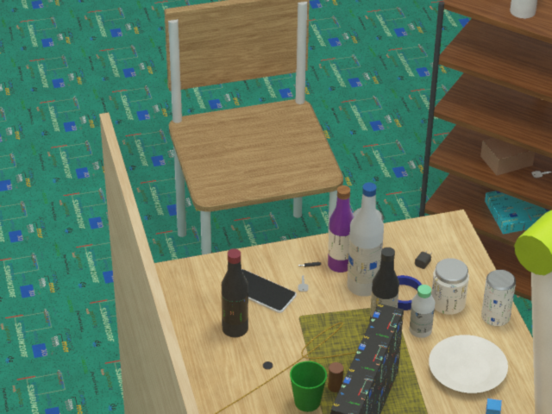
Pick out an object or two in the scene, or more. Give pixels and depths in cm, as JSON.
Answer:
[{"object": "can", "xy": [498, 297], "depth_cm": 348.1}]

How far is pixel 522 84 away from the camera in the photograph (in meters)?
4.31

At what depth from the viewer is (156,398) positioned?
3202 millimetres

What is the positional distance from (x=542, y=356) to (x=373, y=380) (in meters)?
0.35

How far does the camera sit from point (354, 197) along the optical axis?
5.11m

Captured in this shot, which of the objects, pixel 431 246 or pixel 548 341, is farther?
pixel 431 246

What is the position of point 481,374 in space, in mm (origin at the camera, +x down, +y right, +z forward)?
(368, 451, 3428)

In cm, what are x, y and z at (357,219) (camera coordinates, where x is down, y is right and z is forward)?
(2.8, 18.2, 349.3)

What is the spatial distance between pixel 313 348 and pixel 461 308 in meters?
0.36

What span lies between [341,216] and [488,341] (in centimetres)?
43.7

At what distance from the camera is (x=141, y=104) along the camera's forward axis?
17.953ft

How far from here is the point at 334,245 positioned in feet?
11.89

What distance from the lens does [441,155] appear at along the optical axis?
4.66 metres

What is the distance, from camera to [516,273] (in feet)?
15.81

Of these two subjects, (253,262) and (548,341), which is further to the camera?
(253,262)

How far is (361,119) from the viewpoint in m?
5.42

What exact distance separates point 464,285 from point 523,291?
4.226 ft

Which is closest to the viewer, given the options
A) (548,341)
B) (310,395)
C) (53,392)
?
(548,341)
